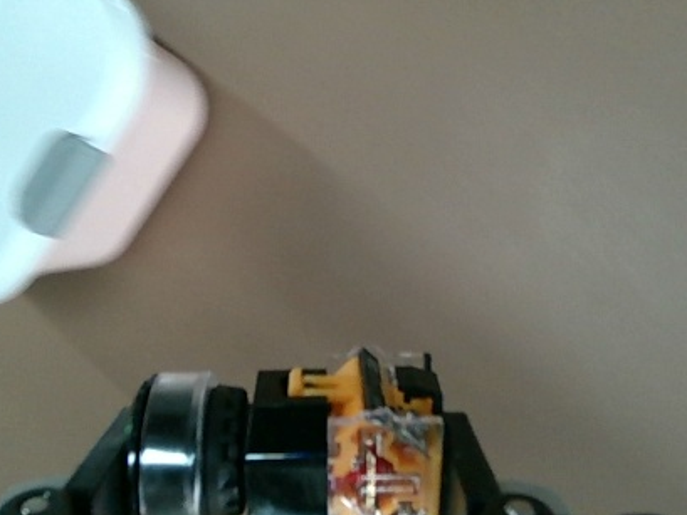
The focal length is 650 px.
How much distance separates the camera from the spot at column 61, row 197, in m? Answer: 0.398 m
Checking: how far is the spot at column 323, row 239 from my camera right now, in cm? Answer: 51.2 cm
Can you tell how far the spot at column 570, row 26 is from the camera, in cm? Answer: 46.0 cm
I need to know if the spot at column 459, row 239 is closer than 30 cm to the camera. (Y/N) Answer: N
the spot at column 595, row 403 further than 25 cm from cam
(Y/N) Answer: Y
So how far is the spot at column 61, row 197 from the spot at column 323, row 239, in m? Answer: 0.197 m
